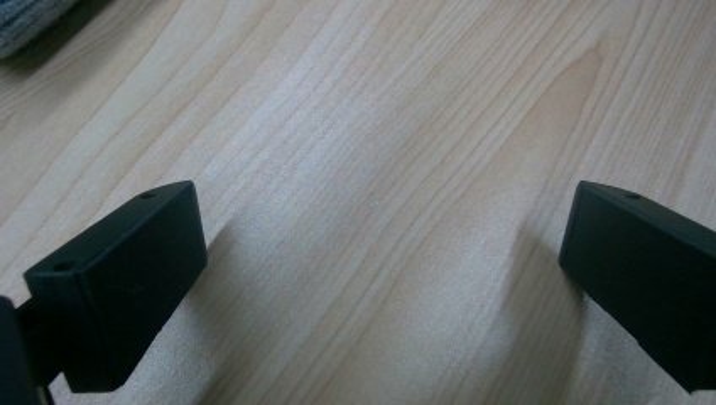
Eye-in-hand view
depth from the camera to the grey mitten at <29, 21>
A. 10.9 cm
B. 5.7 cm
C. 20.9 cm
A. 10.9 cm
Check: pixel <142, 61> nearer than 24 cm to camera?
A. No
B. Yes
B. Yes
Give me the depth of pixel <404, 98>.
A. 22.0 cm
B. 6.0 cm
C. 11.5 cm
C. 11.5 cm
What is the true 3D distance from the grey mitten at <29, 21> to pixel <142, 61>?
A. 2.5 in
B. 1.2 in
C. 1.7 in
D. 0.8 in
B. 1.2 in
